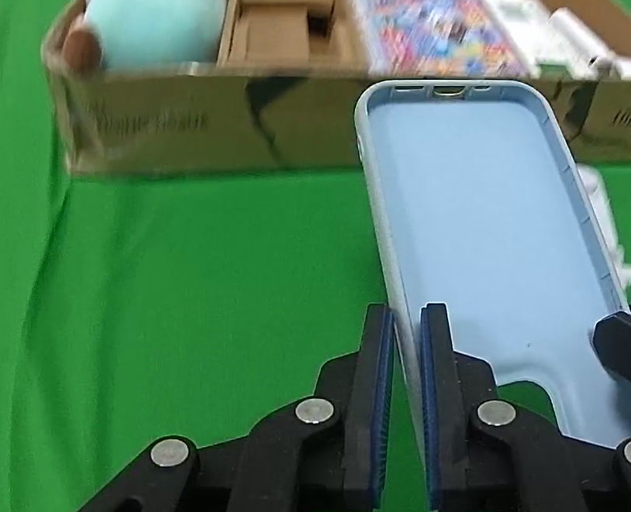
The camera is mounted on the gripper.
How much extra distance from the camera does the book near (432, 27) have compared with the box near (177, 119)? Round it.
about 3 in
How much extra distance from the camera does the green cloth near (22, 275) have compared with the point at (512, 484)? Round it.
about 6 in
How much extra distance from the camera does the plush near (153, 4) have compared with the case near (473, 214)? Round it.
about 3 in
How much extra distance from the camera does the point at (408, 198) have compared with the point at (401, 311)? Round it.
about 1 in
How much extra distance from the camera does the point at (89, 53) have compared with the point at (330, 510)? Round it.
about 6 in
